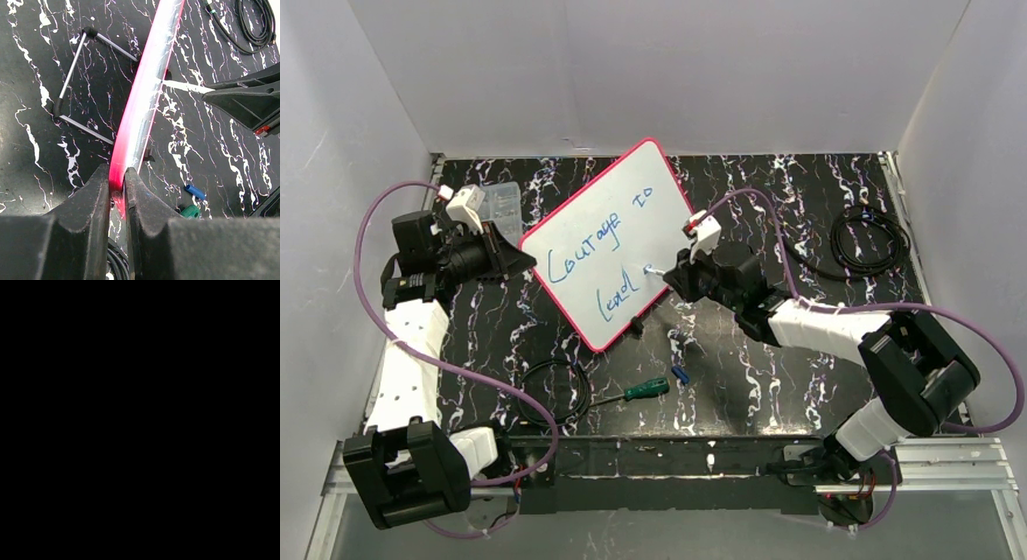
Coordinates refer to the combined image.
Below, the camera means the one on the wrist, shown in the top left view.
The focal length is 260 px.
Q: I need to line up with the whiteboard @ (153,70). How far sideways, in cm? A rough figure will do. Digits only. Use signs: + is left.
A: -2
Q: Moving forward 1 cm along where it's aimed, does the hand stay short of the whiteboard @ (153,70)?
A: Yes
